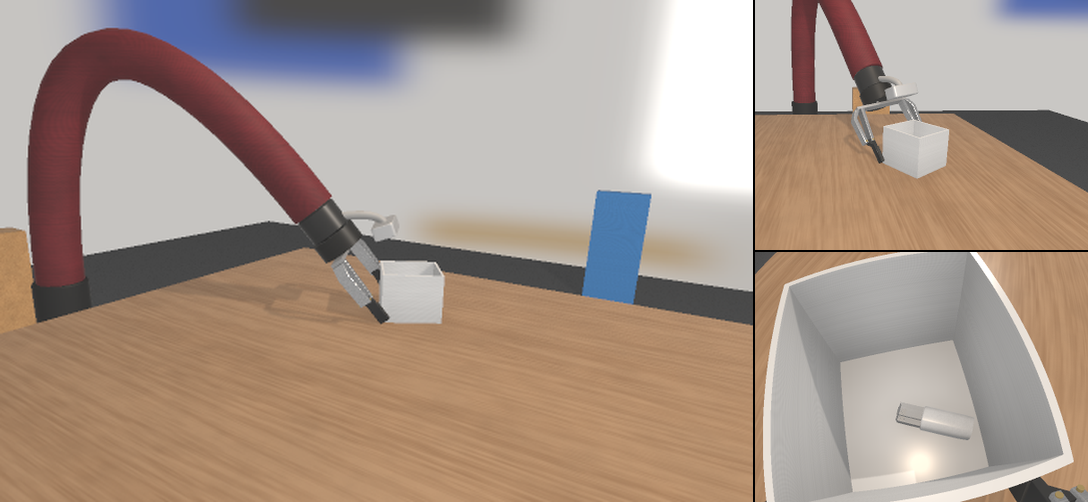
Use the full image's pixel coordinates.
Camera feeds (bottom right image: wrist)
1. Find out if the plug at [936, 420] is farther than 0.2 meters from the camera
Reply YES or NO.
NO
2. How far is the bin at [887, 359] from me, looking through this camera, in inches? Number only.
6
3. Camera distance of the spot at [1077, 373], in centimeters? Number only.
15
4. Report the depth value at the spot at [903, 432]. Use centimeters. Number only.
13
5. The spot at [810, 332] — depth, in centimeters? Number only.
10
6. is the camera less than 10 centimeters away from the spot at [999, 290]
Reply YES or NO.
YES
